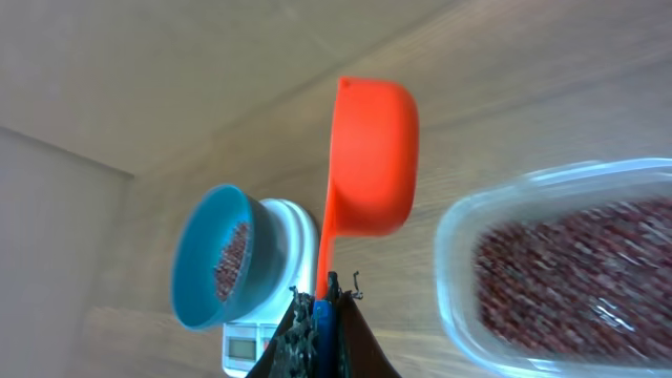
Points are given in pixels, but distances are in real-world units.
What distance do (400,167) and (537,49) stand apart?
0.973 ft

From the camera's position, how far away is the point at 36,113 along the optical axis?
29.16 inches

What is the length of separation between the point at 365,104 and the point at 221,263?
0.403 meters

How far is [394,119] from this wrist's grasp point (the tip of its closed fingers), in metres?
0.063

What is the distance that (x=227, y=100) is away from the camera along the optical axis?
63.7 centimetres

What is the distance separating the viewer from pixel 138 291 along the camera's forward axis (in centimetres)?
74.2

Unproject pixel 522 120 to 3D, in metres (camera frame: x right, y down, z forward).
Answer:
(0.172, -0.061, 0.307)

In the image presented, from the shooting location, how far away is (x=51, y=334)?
87.7cm

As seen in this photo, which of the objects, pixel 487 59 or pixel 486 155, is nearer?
pixel 486 155

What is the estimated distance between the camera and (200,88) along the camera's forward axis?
2.005ft

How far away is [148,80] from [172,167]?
0.294 m

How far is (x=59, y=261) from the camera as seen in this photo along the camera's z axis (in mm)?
909

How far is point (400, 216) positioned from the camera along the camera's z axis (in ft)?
0.391

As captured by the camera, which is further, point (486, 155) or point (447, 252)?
point (486, 155)

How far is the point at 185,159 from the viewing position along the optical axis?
0.810 meters

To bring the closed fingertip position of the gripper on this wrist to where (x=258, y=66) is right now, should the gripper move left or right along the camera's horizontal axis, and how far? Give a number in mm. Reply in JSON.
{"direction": "left", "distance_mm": 119}

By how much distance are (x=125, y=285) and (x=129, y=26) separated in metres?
0.591

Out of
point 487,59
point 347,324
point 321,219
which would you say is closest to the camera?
point 347,324

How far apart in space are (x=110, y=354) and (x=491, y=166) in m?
0.842

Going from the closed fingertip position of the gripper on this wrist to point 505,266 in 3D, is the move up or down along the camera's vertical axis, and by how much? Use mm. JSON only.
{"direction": "down", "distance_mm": 22}

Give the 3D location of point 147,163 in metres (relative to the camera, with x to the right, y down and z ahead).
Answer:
(-0.512, -0.067, 0.935)

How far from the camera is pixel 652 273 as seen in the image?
0.643 ft

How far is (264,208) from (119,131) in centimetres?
56.9

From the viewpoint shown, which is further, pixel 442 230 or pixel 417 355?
pixel 417 355

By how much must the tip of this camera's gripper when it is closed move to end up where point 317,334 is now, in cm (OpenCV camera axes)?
(-0.3, -0.5, -2.5)

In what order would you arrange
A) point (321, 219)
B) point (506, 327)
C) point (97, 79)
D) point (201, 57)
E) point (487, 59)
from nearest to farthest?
point (506, 327) → point (487, 59) → point (321, 219) → point (201, 57) → point (97, 79)

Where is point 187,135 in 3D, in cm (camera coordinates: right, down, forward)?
(-33.2, -11.7, 77.4)
